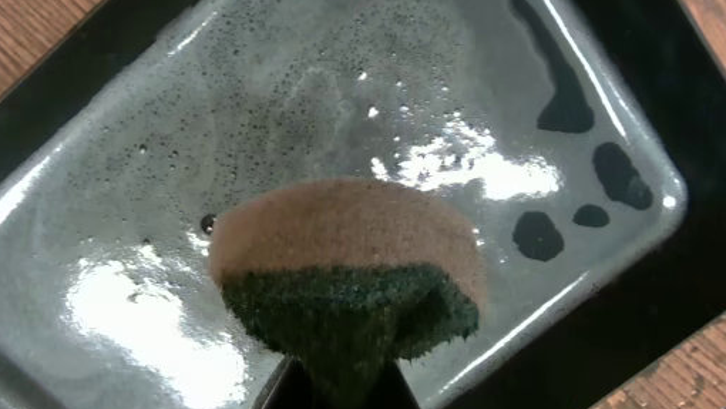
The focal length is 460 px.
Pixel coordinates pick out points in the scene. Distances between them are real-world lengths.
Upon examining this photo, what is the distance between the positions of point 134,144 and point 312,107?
62 mm

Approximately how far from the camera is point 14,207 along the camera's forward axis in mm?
154

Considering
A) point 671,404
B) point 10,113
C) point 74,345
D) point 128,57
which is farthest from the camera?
point 671,404

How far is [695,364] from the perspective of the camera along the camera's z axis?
0.666ft

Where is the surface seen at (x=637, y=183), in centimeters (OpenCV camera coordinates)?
(10.1, -0.8, 17.5)

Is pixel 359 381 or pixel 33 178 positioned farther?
pixel 33 178

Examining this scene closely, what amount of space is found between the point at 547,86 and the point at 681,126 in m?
0.044

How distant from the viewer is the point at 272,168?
0.161 m

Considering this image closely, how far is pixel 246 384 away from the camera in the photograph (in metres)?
0.179

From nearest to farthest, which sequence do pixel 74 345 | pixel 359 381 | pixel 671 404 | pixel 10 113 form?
pixel 359 381 < pixel 10 113 < pixel 74 345 < pixel 671 404

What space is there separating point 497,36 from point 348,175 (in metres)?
0.070

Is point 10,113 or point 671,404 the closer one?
point 10,113

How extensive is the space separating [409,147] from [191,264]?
8.9 centimetres

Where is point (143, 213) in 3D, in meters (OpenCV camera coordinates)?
(-0.078, 0.003, 0.160)

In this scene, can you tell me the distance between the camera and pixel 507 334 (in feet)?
0.606

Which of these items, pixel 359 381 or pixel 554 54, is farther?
pixel 554 54

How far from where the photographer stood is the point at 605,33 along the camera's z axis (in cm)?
15.3

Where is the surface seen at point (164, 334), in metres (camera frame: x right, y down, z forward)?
(-0.075, 0.049, 0.171)

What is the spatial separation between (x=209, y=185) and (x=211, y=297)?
4.2cm

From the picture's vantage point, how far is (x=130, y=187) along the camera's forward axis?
15.7 centimetres

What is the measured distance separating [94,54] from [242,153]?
0.053 metres

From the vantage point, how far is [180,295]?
168 mm

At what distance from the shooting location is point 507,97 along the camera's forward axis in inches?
6.43
